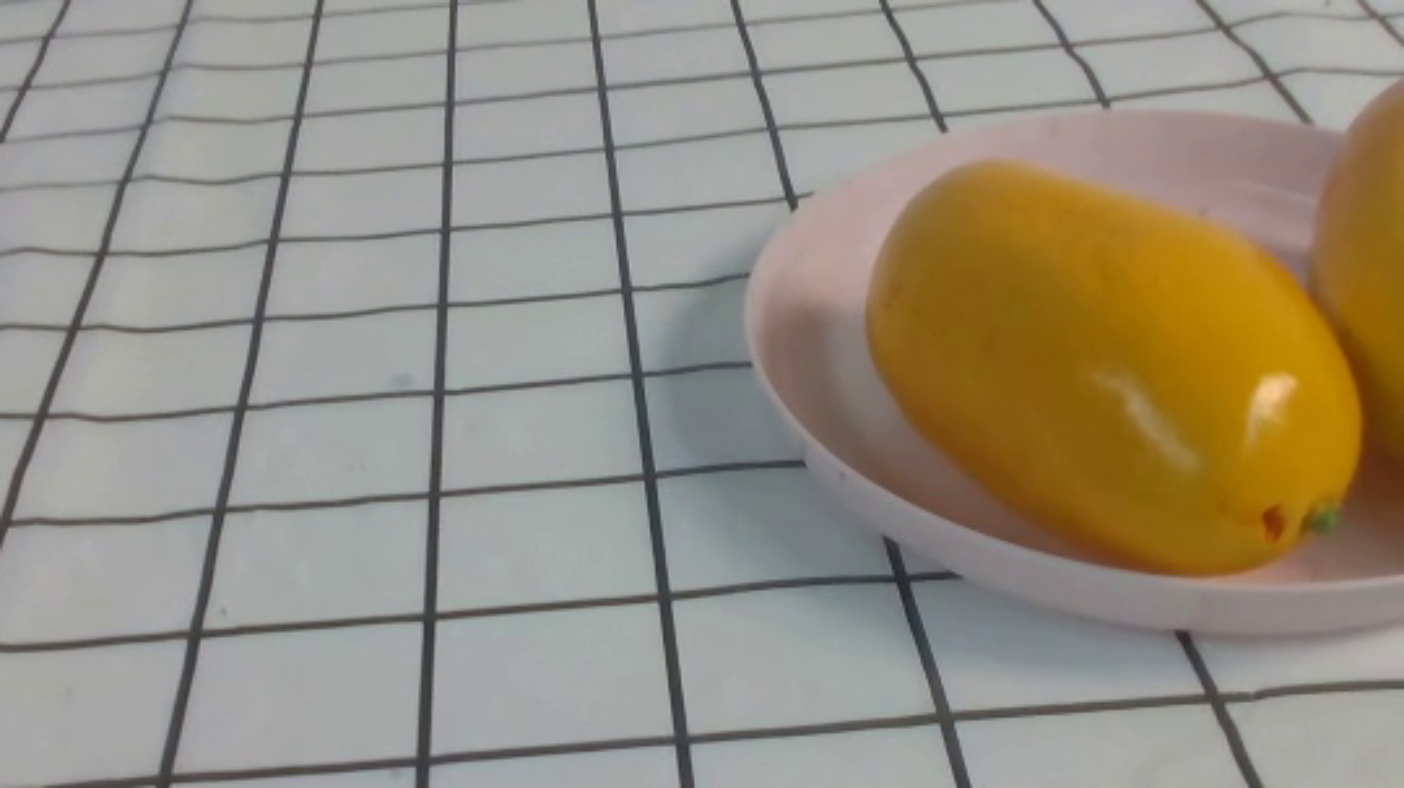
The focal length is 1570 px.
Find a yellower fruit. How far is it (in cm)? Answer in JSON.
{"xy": [1129, 373], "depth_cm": 28.3}
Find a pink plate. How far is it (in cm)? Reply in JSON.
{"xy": [1251, 172], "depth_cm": 40.0}
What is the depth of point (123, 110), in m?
0.53
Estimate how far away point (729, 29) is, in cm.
52.0
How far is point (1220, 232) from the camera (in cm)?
30.2
